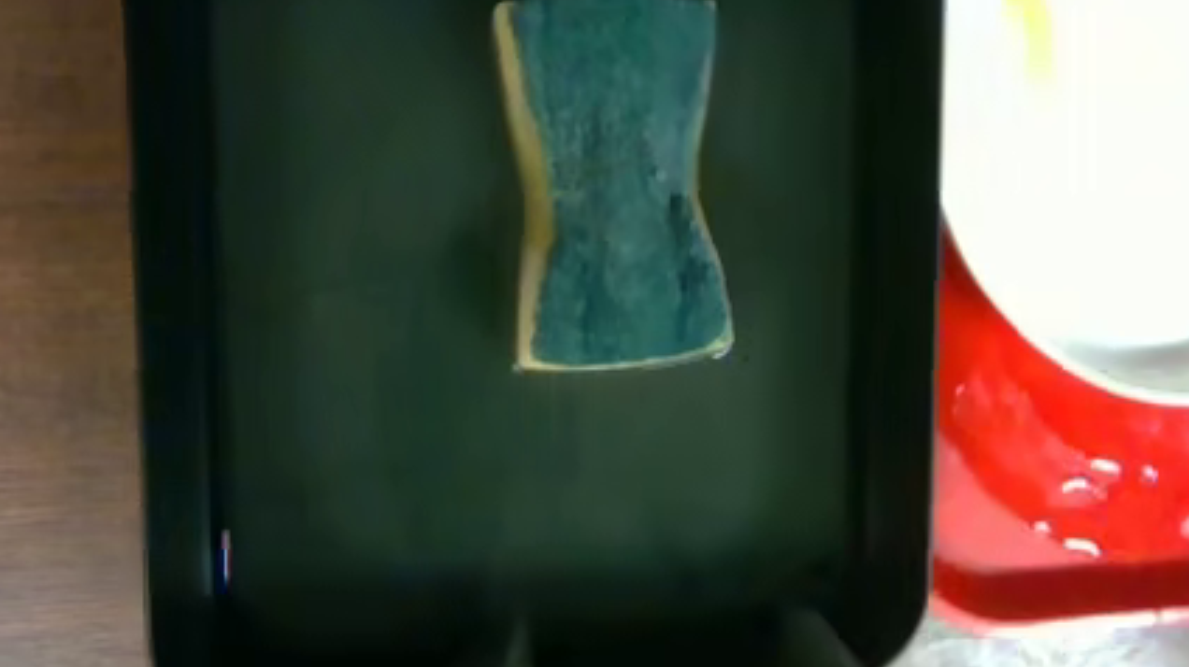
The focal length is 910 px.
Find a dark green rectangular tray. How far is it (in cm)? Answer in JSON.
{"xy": [408, 491], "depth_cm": 24.5}
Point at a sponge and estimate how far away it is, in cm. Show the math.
Pixel: (607, 51)
Opposite edges: (522, 183), (696, 174)
Apparent size = √((696 − 522)² + (183 − 174)²) = 174 px
Real size ≈ 4.3 cm
Depth = focal length × real size / apparent size = 910 × 4.3 / 174 = 22.5 cm
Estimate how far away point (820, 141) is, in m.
0.26
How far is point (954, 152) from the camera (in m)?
0.26
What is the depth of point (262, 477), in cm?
23.6
